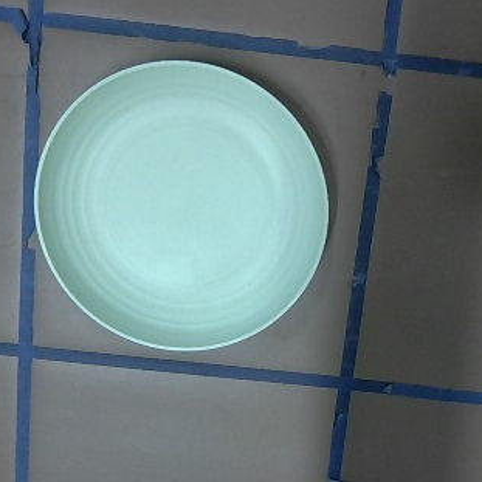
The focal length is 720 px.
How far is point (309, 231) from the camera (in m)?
0.51
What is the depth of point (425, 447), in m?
0.56
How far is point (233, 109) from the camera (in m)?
0.49
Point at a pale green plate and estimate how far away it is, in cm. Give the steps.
Location: (182, 200)
Opposite edges: (36, 205), (327, 205)
Size in the image = 327 - 36 = 291 px
Physical size ≈ 19.9 cm
Depth = focal length × physical size / size in the image = 720 × 19.9 / 291 = 49.2 cm
